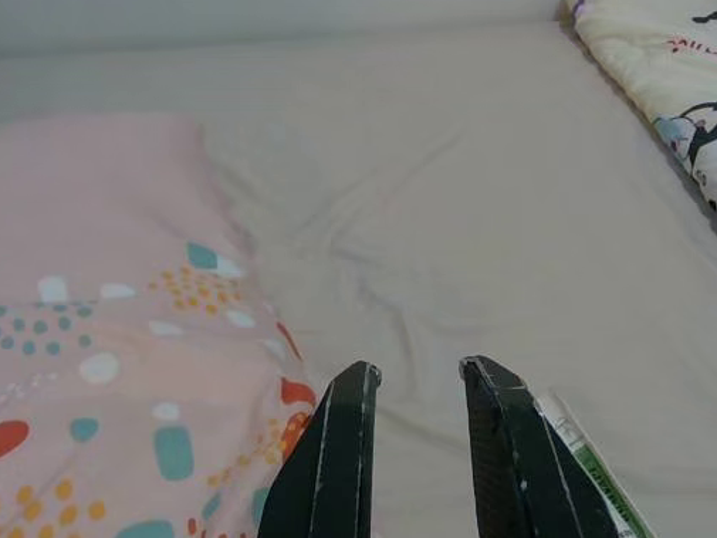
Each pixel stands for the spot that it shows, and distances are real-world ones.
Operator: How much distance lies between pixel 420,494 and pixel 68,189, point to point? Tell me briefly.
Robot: Pixel 420,494 and pixel 68,189 are 34cm apart.
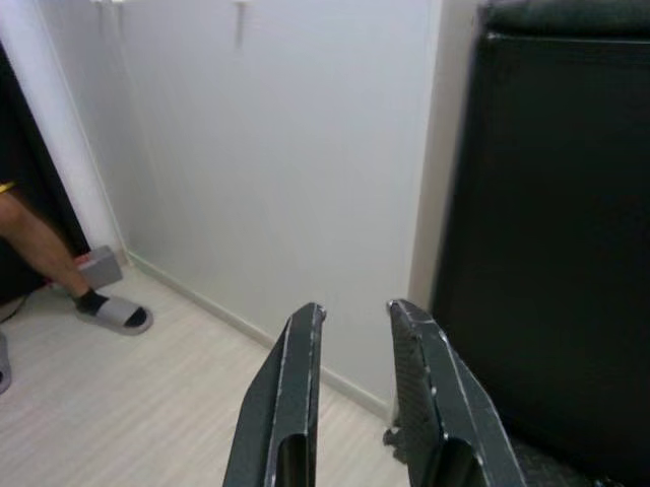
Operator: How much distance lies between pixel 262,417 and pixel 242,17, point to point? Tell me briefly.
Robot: Pixel 262,417 and pixel 242,17 are 75cm apart.
